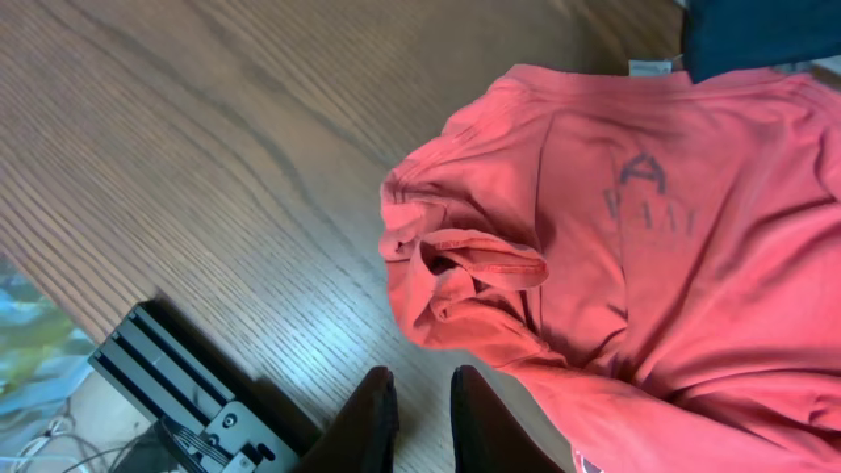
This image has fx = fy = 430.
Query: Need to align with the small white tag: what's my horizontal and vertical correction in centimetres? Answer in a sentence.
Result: Correction is 17.2 centimeters to the right and 4.6 centimeters up.
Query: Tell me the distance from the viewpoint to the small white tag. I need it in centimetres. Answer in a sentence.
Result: I'd say 32.8 centimeters.
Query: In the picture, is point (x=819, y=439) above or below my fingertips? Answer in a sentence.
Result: In the picture, point (x=819, y=439) is below the fingertips.
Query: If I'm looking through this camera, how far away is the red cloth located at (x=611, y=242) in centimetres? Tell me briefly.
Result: About 31.4 centimeters from the camera.
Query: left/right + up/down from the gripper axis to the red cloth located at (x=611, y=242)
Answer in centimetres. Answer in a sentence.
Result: To center the red cloth located at (x=611, y=242) on the tool axis, the gripper moves 13.9 centimeters to the right and 6.9 centimeters down.
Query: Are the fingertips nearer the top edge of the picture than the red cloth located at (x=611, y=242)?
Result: No.
